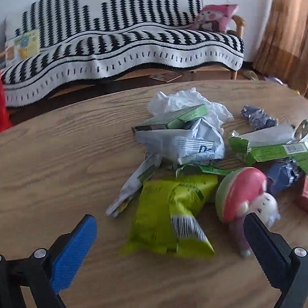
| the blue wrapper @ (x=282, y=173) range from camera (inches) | 6 |
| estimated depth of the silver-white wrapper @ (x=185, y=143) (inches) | 6 |
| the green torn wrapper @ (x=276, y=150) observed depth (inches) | 7 |
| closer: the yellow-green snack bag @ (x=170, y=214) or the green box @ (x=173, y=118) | yellow-green snack bag |
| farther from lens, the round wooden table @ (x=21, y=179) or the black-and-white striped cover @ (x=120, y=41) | black-and-white striped cover |
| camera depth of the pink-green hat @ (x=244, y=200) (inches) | 5 |
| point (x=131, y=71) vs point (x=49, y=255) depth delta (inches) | 31 |
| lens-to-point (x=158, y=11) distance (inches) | 42 |
